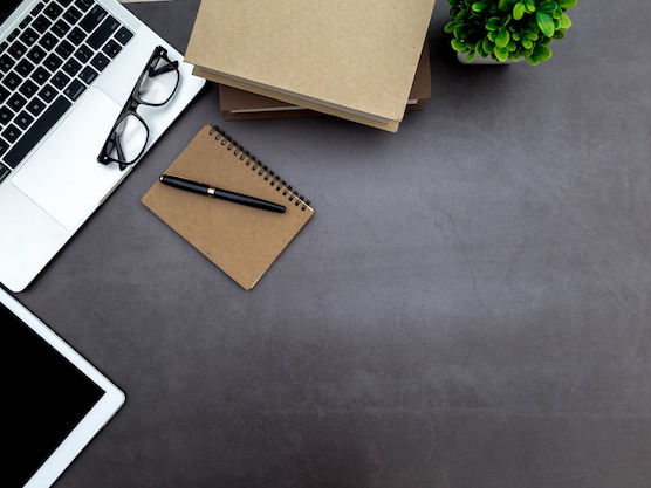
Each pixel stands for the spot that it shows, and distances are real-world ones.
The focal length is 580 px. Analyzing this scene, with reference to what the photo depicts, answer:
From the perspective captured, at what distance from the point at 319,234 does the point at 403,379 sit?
245 mm

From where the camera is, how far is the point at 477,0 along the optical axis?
718 millimetres

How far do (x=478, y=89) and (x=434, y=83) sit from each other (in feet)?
0.22

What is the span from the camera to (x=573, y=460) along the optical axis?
0.84 m

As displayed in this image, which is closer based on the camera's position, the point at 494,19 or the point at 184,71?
the point at 494,19

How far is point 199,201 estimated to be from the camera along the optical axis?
2.75ft

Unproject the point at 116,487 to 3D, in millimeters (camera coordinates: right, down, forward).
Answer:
(-300, 350, 835)

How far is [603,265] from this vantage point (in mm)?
853

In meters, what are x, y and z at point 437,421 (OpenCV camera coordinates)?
(0.16, 0.26, 0.84)

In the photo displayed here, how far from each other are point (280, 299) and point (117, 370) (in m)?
0.26

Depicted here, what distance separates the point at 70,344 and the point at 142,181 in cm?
26

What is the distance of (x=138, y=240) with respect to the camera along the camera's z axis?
0.85 meters

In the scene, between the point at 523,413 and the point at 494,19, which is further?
the point at 523,413

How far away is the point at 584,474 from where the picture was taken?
2.76 feet

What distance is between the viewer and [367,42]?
30.2 inches

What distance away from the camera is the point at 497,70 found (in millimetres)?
866

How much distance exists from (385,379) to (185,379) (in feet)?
0.96

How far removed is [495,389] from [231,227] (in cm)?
45

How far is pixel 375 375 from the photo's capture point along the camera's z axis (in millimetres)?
843

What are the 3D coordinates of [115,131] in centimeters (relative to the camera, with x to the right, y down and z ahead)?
(-30, -16, 83)
